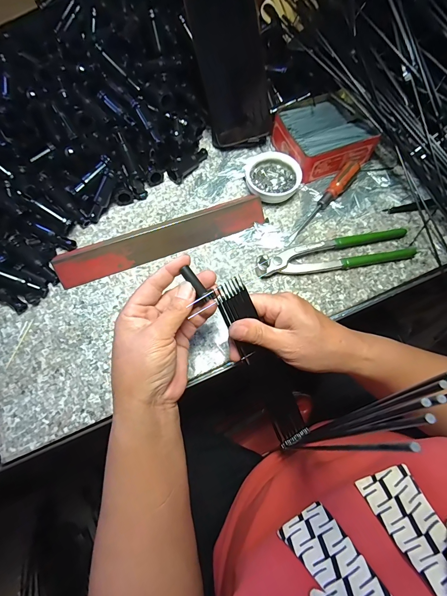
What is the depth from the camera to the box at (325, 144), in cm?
43.1
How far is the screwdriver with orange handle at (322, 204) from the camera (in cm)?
40.2
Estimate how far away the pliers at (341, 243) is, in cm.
38.0
